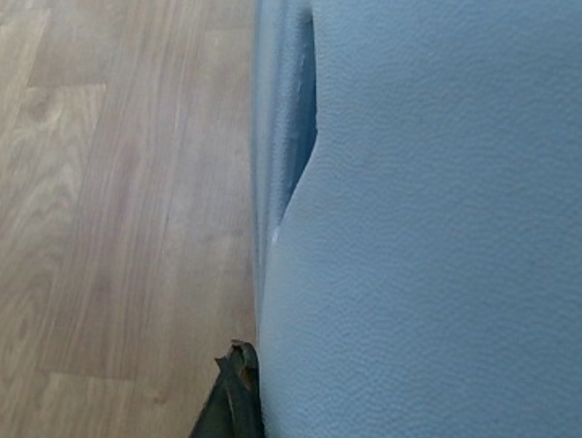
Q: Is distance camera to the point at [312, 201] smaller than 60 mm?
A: no
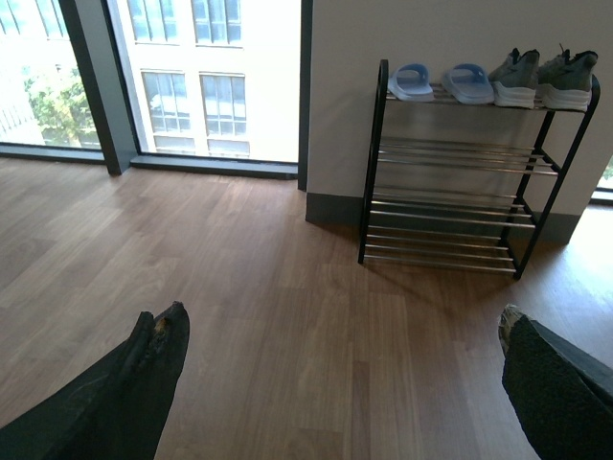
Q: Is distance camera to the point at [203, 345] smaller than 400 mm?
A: no
